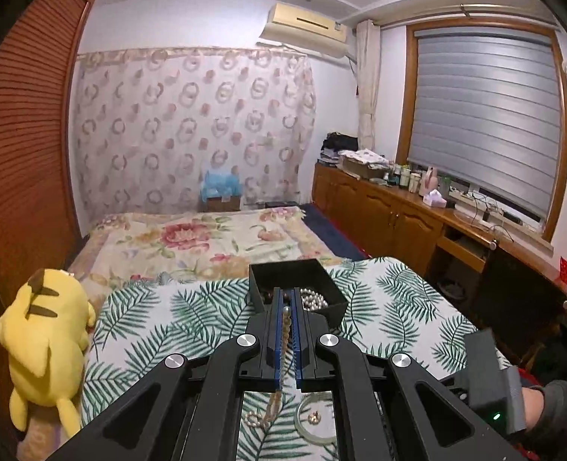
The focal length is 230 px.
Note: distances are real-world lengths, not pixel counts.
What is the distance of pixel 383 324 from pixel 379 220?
1.42 meters

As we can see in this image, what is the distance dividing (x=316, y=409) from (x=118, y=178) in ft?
7.17

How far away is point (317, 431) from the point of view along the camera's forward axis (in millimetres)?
189

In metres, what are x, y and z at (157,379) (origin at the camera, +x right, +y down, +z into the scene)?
(-0.039, 0.046, 0.053)

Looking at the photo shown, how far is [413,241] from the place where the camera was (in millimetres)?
1370

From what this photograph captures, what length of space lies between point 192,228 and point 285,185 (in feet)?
4.21

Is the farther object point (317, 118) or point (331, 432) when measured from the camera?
point (317, 118)

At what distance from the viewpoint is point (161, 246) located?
102.5 cm

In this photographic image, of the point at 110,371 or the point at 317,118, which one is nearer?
the point at 110,371

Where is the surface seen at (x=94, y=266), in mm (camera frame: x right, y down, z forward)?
(-772, 141, 704)

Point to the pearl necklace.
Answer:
(285, 325)

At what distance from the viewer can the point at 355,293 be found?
42.9 centimetres

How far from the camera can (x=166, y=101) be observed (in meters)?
1.57

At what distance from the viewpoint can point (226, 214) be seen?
4.745ft

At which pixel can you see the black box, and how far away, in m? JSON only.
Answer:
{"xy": [296, 272], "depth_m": 0.422}

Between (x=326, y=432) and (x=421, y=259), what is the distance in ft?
4.65

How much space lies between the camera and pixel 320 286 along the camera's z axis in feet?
1.35

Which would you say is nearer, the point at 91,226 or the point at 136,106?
the point at 136,106

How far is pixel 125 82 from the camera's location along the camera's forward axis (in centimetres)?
132.0
